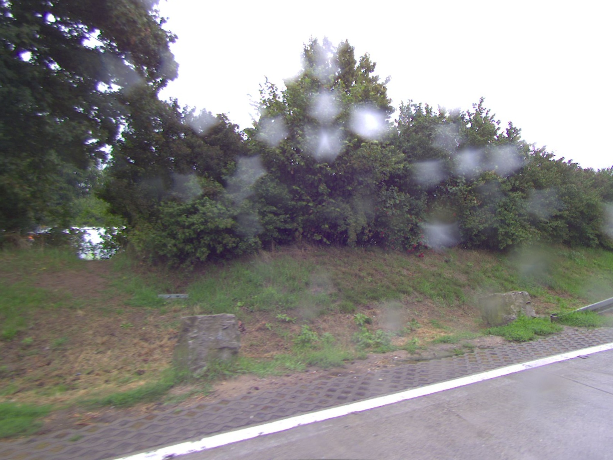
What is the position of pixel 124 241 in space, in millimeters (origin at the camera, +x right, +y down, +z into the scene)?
(-4272, 269, 9185)

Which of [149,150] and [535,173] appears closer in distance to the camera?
[149,150]

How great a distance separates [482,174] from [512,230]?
6.48 feet

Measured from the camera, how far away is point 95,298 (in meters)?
6.30

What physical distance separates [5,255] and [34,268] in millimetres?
631

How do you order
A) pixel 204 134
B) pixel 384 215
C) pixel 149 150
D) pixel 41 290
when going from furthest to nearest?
1. pixel 384 215
2. pixel 204 134
3. pixel 149 150
4. pixel 41 290

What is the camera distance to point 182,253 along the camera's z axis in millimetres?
8229

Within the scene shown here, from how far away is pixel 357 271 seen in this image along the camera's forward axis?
8649 millimetres

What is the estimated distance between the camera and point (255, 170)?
31.0ft

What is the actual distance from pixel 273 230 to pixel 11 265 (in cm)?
467

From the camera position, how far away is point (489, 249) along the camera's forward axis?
39.2 feet

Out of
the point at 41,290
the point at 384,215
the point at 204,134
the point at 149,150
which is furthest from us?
the point at 384,215

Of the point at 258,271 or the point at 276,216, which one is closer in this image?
the point at 258,271

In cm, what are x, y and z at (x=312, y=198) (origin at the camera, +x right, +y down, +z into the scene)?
(16, -78, 978)

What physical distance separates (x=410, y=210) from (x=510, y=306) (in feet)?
13.7

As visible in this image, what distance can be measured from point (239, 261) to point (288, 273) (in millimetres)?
1123

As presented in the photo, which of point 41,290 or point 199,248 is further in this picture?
point 199,248

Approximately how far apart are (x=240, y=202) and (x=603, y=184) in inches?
614

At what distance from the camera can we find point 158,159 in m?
8.57

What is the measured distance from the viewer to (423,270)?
9.53m

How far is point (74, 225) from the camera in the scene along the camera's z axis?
9.49 metres

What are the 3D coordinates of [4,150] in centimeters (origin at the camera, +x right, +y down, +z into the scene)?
(-511, -129, 675)

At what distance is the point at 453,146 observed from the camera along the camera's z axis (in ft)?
38.0
